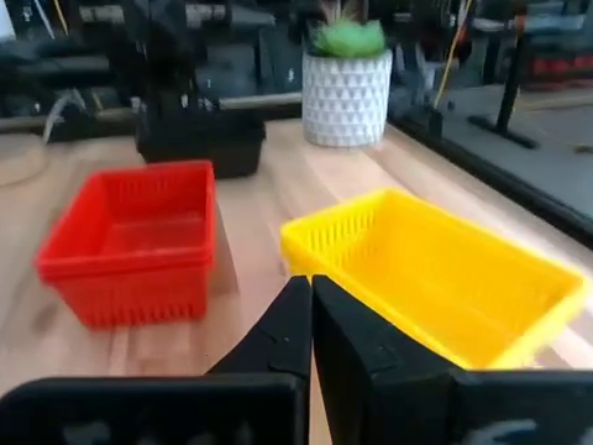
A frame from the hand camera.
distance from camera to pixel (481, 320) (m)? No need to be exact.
0.29
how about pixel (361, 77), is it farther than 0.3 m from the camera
yes
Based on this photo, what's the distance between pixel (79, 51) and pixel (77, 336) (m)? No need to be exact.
1.02
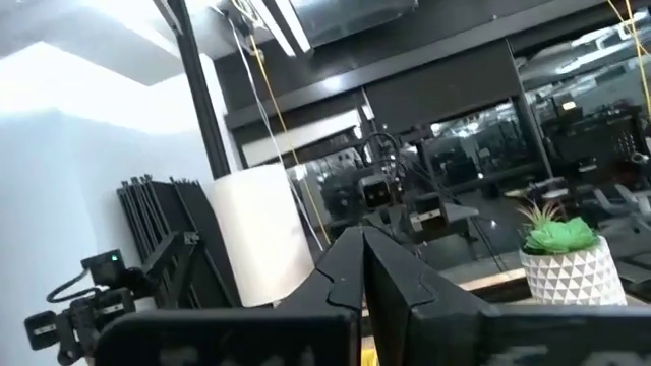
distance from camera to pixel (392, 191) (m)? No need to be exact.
0.52
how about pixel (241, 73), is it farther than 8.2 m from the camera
no
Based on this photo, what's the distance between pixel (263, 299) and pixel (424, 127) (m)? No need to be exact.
3.39
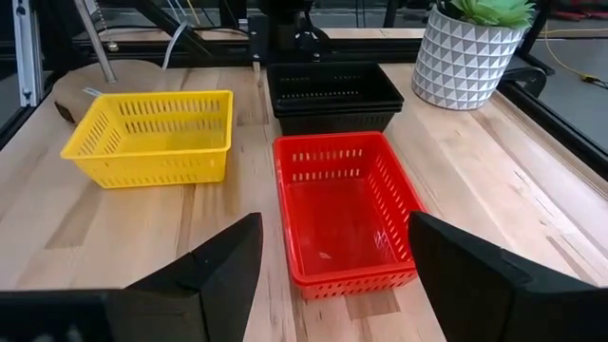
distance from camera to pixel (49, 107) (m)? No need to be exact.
0.42
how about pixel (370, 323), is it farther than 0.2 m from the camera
yes
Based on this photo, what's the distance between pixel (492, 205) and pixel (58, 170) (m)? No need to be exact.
0.48
